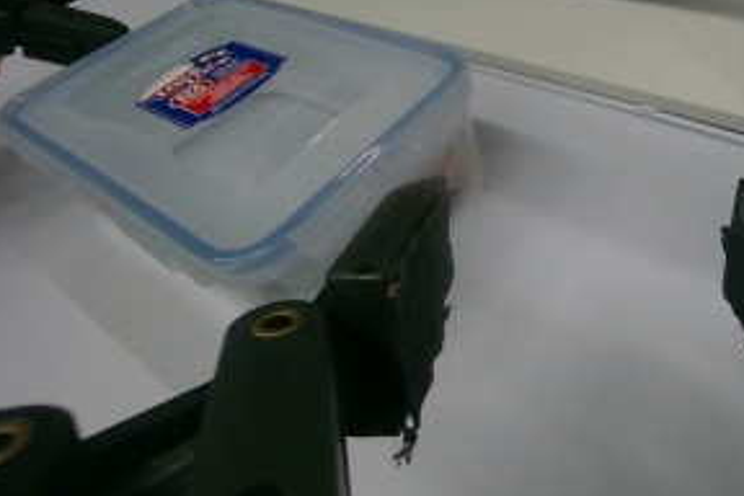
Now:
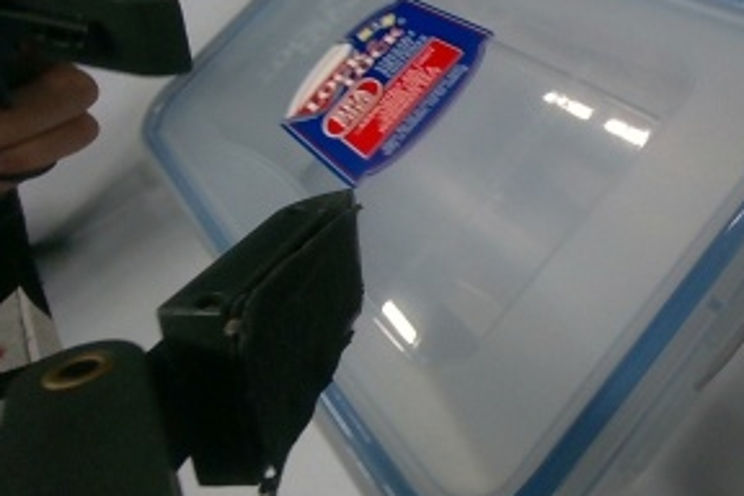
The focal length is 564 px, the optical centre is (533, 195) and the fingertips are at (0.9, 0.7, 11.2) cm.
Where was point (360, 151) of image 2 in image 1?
[195, 112]
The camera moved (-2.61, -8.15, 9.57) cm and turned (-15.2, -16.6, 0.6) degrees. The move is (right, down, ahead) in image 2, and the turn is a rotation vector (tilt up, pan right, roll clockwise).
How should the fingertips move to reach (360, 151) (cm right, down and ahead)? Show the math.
In image 1: (195, 112)
Lens distortion: small
Corrected for the turn = (195, 112) rotated by (15.2, 16.6, -0.6) degrees = (372, -29)
Shift in y = -29 - 151 = -180 px
Pixels from centre = -29 - 195 = -224 px
Depth = (focal length · move down - pixels from centre · move ahead) / shift = (564 · (-8.15) - (-224) · 9.57) / (-180) = (-4596.6 - (-2143.68)) / (-180) = -2452.92 / (-180) = 13.6 cm
Right of the camera = (x - centre x) · depth / focal length = (360 - 533) · 13.6 / 564 = -4.2 cm
Down from the camera = (y - centre y) · depth / focal length = (151 - 195) · 13.6 / 564 = -1.1 cm
From the fingertips = (right, down, depth) - fingertips = (-4.2, -1.1, 13.6) - (0.9, 0.7, 11.2) = (-5.1, -1.8, 2.4) cm
Is that point where the fingertips would close? no
